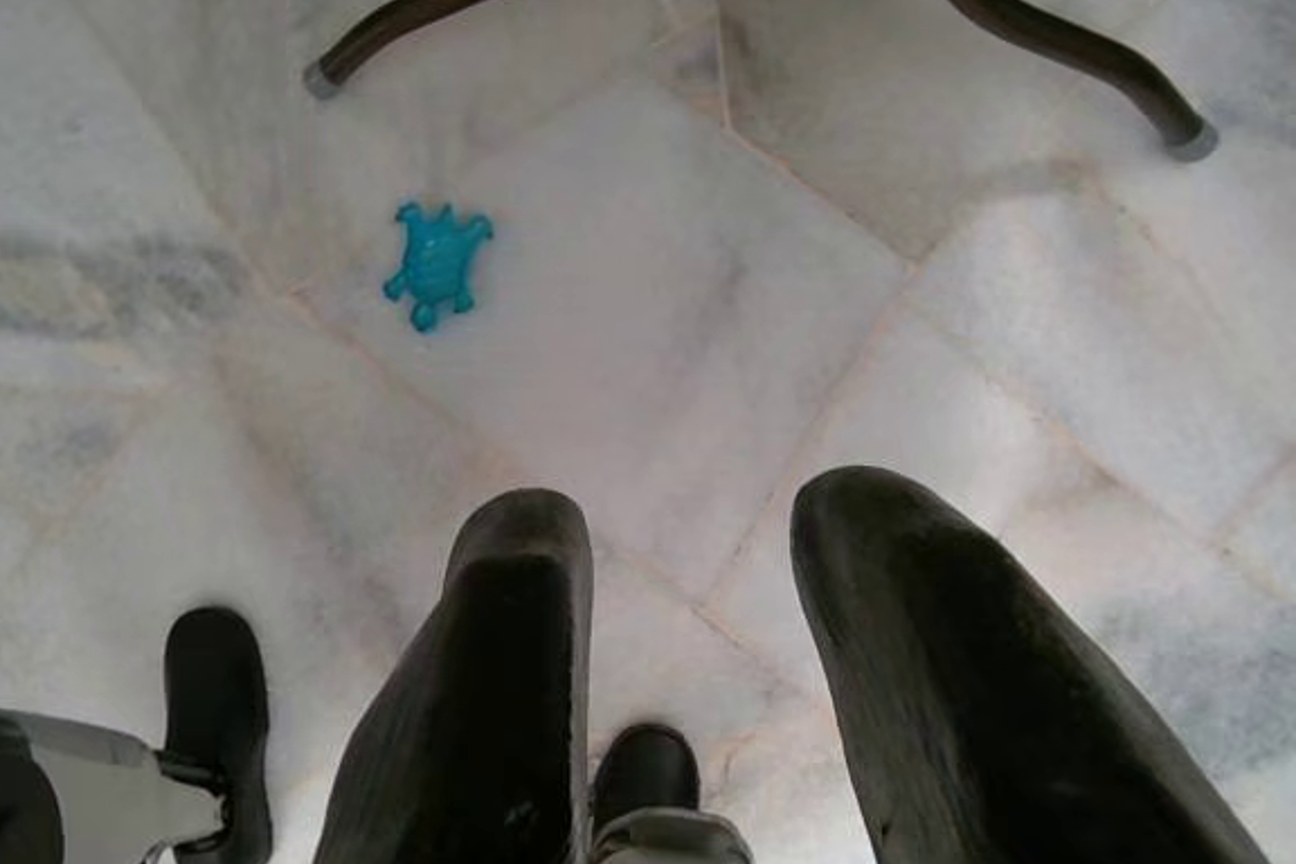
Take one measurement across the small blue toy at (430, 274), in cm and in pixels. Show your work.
Real size ~ 9.2 cm
Edges: (415, 328), (450, 205)
Size in pixels = sqrt((450 - 415)**2 + (328 - 205)**2) = 128 px
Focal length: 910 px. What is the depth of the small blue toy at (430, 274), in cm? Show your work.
Depth = focal length * real size / size in pixels = 910 * 9.2 / 128 = 65.4 cm
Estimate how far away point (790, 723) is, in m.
0.63
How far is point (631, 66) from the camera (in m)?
0.66
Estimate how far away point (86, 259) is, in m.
0.68
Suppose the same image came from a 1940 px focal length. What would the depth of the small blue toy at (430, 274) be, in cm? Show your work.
Depth = focal length * real size / size in pixels = 1940 * 9.2 / 128 = 139.4 cm
